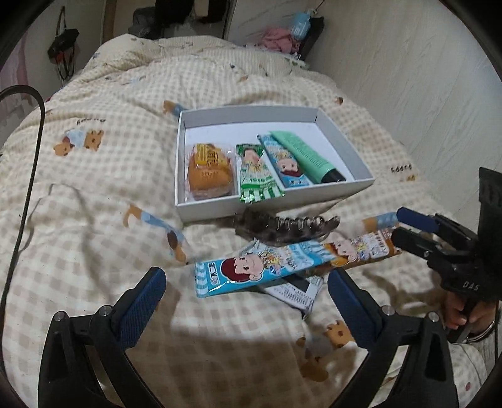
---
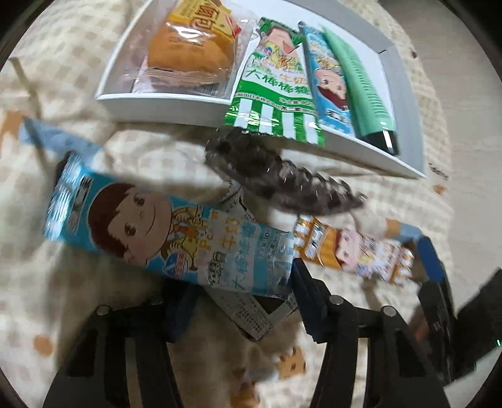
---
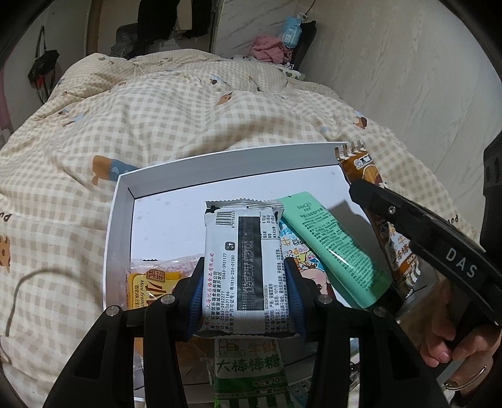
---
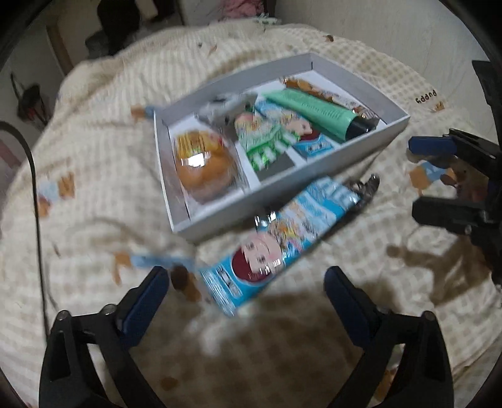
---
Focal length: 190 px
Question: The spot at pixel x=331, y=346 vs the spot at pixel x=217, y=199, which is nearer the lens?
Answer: The spot at pixel x=331, y=346

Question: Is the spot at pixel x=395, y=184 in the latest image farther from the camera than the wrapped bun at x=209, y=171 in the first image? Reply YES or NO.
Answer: NO

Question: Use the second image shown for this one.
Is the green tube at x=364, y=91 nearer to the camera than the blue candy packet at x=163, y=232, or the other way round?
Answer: The blue candy packet

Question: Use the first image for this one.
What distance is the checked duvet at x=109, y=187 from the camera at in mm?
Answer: 154mm

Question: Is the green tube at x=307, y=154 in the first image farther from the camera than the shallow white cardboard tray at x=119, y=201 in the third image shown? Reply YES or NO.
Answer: YES

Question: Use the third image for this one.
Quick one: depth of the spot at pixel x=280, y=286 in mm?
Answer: 96mm

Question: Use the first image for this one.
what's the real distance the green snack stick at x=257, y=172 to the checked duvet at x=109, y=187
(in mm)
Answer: 167mm

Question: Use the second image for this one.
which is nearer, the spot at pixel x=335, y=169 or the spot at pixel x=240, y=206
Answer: The spot at pixel x=240, y=206

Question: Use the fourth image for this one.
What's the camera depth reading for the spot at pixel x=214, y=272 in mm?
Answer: 143mm

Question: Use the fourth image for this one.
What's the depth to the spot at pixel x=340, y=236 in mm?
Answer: 151mm

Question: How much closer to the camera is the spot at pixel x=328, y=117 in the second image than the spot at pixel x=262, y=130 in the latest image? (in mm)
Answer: 49mm

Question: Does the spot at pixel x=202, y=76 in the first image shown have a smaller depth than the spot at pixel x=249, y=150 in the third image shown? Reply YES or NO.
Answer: NO

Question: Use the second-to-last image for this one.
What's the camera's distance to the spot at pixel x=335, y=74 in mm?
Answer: 807mm

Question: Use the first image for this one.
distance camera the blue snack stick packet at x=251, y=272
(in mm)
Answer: 165mm

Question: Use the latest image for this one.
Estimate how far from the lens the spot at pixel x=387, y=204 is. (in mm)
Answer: 143mm

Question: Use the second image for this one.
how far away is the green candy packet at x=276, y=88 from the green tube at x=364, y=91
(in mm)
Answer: 102mm

